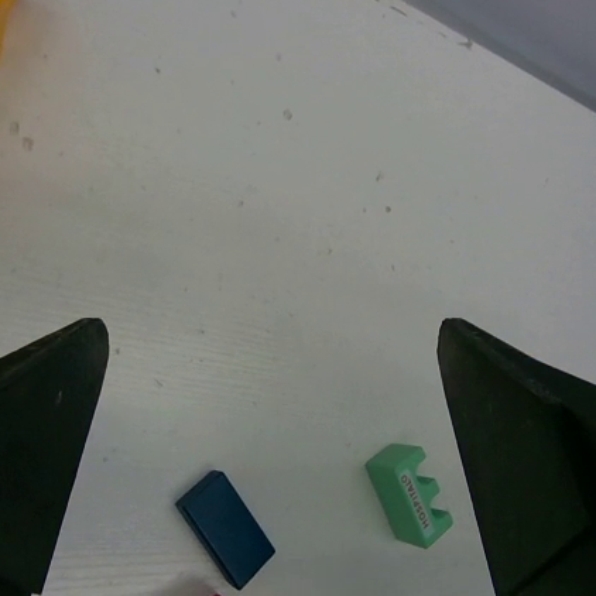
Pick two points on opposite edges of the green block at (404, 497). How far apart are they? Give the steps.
True size ≈ 4.0 cm
Edges: (383, 507), (436, 484)
Apparent size = √((436 − 383)² + (507 − 484)²) = 58 px
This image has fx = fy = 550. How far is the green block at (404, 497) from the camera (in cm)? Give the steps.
Distance = focal length × true size / apparent size = 550 × 4.0 / 58 = 37.9 cm
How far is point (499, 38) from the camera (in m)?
0.585
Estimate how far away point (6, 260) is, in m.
0.295
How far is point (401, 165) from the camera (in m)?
0.460
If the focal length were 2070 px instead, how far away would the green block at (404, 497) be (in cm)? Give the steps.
Distance = focal length × true size / apparent size = 2070 × 4.0 / 58 = 142.8 cm
